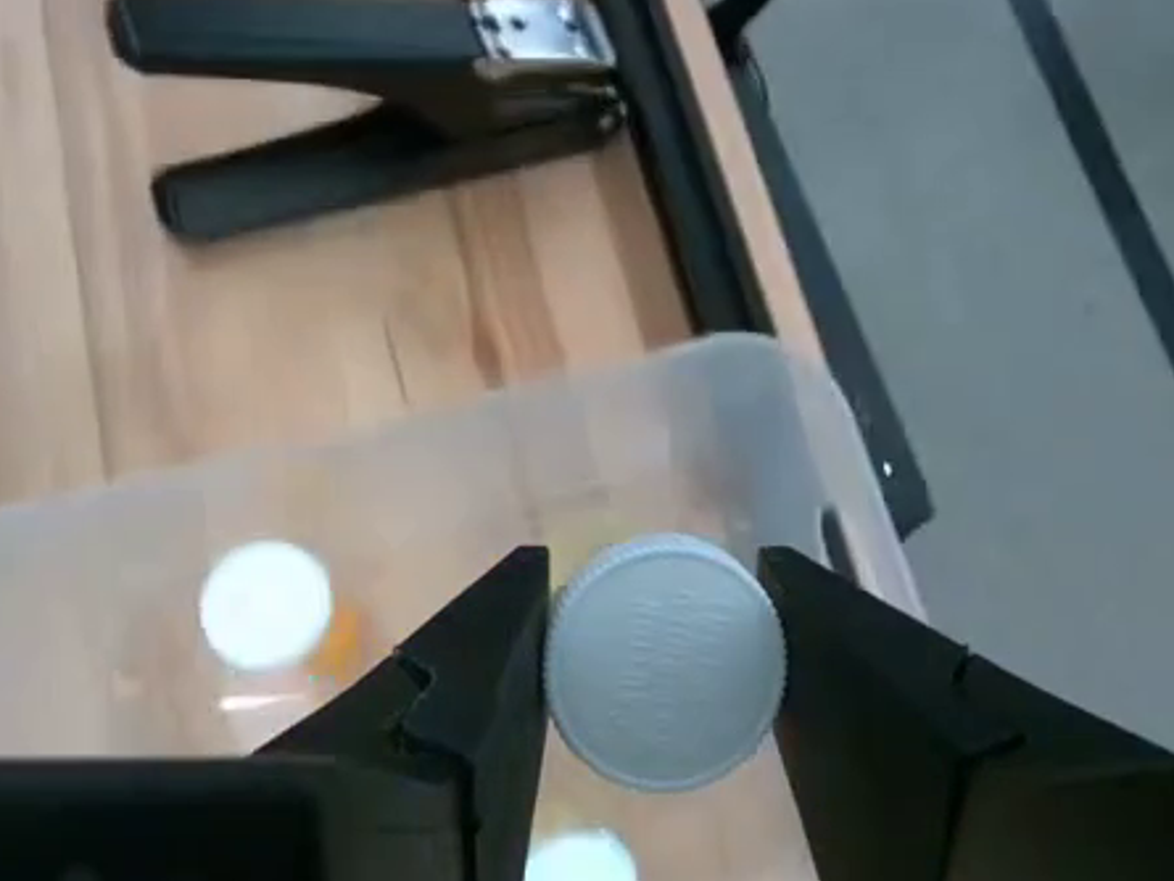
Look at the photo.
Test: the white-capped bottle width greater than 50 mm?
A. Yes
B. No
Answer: B. No
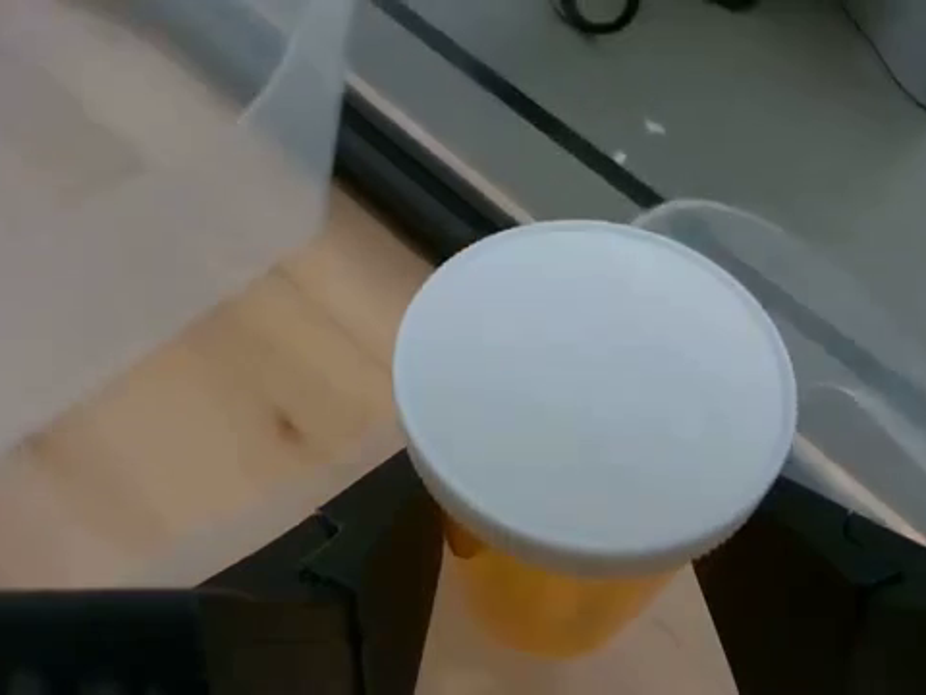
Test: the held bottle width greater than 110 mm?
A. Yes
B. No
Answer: B. No
